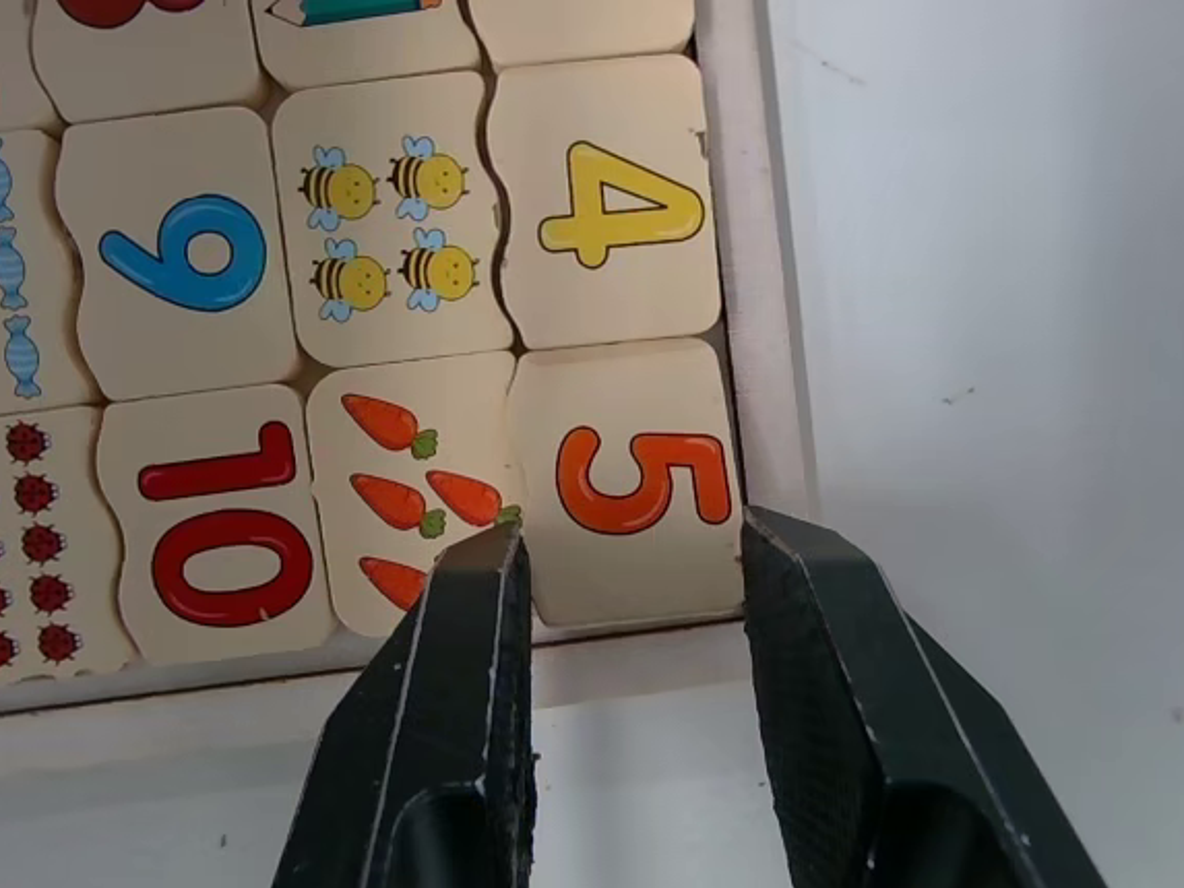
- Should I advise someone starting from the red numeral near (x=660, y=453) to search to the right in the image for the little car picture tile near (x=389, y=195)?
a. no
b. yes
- a.
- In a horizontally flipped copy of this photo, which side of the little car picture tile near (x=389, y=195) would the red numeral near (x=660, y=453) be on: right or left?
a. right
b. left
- b.
